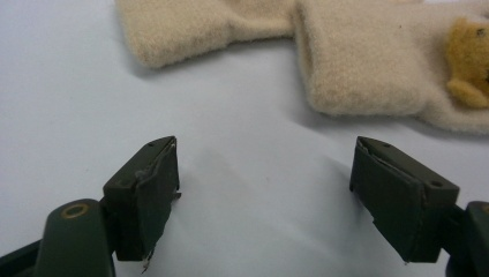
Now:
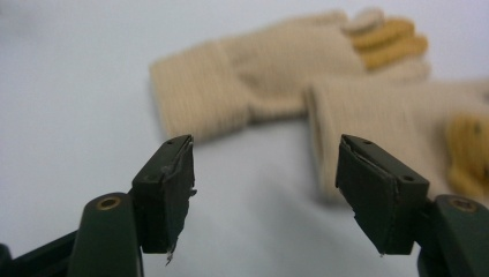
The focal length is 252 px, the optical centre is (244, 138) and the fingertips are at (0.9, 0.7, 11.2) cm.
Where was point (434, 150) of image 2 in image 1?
[432, 61]
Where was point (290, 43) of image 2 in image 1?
out of view
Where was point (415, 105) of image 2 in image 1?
[412, 18]
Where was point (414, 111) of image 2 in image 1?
[411, 23]
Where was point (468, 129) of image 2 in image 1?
[470, 35]
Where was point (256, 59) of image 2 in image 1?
out of view
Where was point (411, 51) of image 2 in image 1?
out of view
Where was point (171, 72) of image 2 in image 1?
out of view
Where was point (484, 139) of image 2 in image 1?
[488, 40]
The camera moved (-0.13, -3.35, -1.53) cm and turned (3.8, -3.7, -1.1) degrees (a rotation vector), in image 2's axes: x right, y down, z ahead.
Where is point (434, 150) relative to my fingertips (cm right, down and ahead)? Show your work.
Same point in image 1: (432, 61)
Lens distortion: small
With the camera's turn undone = (432, 61) rotated by (-3.8, 3.7, 1.1) degrees = (456, 79)
Parallax in y = 79 - 150 = -71 px
Pixels from centre = 79 - 138 = -59 px
Depth = (focal length * move down - pixels from centre * move ahead) / parallax = (252 * (-3.35) - (-59) * (-1.53)) / (-71) = (-844.2 - 90.27) / (-71) = -934.47 / (-71) = 13.2 cm
Right of the camera ~ 10.1 cm
Down from the camera ~ 0.7 cm
Offset = (right, down, depth) - fingertips = (10.1, 0.7, 13.2) - (0.9, 0.7, 11.2) = (9.2, 0.0, 2.0) cm
Between the fingers? no
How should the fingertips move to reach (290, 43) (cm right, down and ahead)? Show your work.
Same point in image 1: out of view, so can't triangulate
Estimated depth ~ 17.3 cm
Right of the camera = (x - centre x) * depth / focal length = (290 - 244) * 17.3 / 252 = 3.2 cm
Down from the camera = (y - centre y) * depth / focal length = (43 - 138) * 17.3 / 252 = -6.5 cm
Offset = (right, down, depth) - fingertips = (3.2, -6.5, 17.3) - (0.9, 0.7, 11.2) = (2.3, -7.2, 6.1) cm
Between the fingers? no
